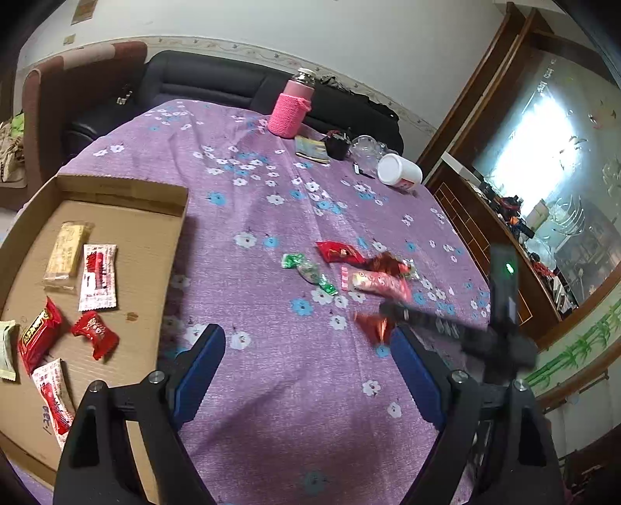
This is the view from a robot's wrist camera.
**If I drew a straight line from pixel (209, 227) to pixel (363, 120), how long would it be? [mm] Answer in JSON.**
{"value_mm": 1456}

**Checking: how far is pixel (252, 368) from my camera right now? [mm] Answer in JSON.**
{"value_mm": 180}

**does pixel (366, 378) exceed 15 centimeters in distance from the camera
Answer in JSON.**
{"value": true}

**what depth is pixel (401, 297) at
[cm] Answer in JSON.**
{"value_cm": 29.1}

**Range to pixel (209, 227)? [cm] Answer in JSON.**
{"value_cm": 26.0}

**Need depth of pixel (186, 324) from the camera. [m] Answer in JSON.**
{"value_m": 0.180}

